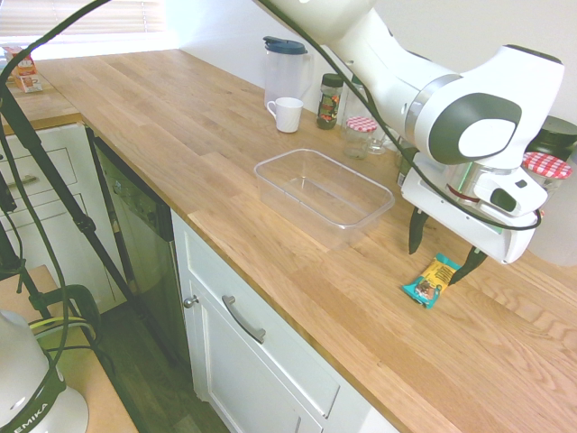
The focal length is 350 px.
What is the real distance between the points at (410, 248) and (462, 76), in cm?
31.8
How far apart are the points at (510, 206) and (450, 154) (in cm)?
12.2
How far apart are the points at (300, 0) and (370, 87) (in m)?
0.222
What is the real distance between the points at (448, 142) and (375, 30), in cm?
14.9
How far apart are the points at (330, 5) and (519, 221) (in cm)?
35.7
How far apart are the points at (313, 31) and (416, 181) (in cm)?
35.3
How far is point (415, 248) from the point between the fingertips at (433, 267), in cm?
4.3
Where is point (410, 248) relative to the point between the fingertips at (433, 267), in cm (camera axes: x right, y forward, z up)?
-3.3, 1.6, 3.1
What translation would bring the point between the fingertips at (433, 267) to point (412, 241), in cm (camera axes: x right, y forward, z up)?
-3.3, 0.8, 4.5
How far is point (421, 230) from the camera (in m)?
0.590
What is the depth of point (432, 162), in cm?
53.8
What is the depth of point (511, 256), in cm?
46.1
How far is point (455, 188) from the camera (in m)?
0.476
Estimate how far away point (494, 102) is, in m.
0.359
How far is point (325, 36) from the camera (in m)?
0.279
